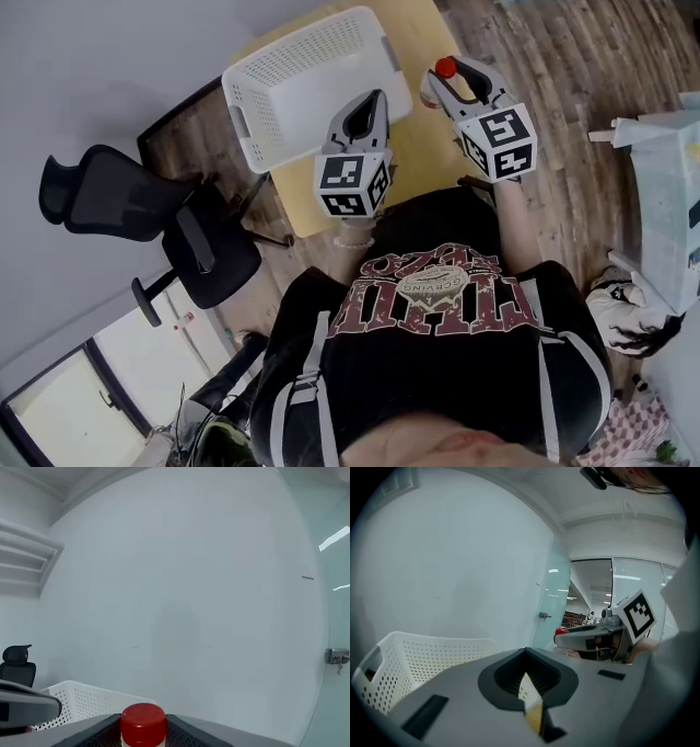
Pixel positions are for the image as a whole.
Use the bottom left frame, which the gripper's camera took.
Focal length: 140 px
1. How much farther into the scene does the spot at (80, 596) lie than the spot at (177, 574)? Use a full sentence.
How much farther the spot at (80, 596) is than the spot at (177, 574) from the camera: 14.6 centimetres.
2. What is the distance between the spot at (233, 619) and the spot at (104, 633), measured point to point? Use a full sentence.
The spot at (104, 633) lies at a distance from the spot at (233, 619) of about 83.0 centimetres.
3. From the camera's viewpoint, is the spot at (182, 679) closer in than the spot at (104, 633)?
Yes
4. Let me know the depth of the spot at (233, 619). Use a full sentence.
The spot at (233, 619) lies at roughly 72.7 centimetres from the camera.
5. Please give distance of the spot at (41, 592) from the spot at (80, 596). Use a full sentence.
As the crow flies, the spot at (41, 592) to the spot at (80, 596) is 75.1 centimetres.
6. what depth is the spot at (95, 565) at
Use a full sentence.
From the viewpoint of this photo, the spot at (95, 565) is 96.8 centimetres away.
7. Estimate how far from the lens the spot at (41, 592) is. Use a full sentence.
The spot at (41, 592) appears at a camera distance of 113.0 centimetres.
